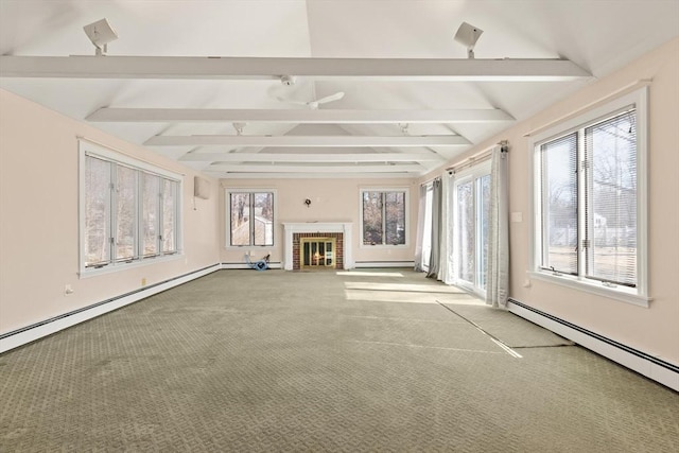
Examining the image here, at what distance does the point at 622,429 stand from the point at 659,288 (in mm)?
1262

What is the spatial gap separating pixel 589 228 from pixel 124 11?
480 centimetres

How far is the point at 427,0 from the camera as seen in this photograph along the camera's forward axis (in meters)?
3.73

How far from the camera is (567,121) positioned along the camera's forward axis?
396 centimetres

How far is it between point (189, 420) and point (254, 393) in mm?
472

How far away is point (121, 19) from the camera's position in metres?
3.46

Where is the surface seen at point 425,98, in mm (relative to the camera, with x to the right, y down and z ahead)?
(1248, -1853, 5512)

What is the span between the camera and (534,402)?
2.46 metres

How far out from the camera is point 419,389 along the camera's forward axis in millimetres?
2652

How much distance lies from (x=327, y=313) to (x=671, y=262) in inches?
138

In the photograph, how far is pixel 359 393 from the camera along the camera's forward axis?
261 cm

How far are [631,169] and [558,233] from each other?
1.23m

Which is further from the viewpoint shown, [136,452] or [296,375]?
[296,375]

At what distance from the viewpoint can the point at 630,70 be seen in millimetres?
3117

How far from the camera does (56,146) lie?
14.1 feet

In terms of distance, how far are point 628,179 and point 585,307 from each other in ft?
4.11

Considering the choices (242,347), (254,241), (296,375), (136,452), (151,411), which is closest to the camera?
(136,452)

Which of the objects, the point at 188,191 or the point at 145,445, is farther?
the point at 188,191

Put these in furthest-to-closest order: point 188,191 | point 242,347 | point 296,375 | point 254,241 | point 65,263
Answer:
1. point 254,241
2. point 188,191
3. point 65,263
4. point 242,347
5. point 296,375

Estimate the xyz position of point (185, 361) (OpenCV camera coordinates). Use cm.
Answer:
(-131, 114, 324)

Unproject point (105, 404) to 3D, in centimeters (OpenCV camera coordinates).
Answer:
(-150, 114, 245)

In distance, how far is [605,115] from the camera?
3.42 m

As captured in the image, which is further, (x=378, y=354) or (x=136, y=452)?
(x=378, y=354)
